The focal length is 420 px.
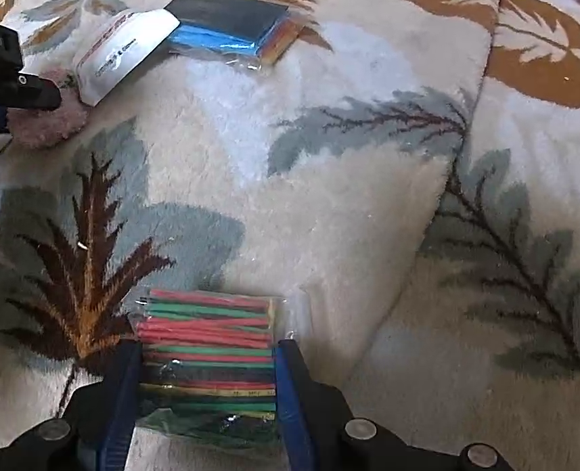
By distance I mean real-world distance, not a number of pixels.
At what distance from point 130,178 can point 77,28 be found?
168 millimetres

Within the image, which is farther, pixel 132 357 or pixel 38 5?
pixel 38 5

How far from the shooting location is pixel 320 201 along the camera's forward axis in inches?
6.32

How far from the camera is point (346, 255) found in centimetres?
14.7

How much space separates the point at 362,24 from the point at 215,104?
9.7 centimetres

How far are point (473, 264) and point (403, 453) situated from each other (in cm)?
9.1

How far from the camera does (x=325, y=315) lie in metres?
0.139

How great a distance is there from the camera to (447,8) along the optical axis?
0.205 meters

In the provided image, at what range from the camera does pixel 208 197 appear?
0.172m

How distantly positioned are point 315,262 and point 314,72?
0.103m

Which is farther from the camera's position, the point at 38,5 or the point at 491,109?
the point at 38,5

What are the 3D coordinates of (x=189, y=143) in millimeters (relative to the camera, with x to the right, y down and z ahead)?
(-46, -43, 188)

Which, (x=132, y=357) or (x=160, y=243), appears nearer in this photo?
(x=132, y=357)

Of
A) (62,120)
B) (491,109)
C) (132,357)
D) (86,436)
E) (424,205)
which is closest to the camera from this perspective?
(86,436)

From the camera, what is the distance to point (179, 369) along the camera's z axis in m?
0.108

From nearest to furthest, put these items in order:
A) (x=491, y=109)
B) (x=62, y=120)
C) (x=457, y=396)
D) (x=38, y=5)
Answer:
(x=457, y=396)
(x=491, y=109)
(x=62, y=120)
(x=38, y=5)

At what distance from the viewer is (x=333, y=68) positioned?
19.7 cm

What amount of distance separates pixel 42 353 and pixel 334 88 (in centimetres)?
17.8

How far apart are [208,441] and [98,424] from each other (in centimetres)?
4.6

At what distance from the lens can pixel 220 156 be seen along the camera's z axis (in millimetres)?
181

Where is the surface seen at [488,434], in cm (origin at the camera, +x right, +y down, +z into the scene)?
(6.8, 6.3, 11.5)

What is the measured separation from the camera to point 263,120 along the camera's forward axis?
188 millimetres

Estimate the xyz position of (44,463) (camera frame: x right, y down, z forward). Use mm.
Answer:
(-41, 41, 56)
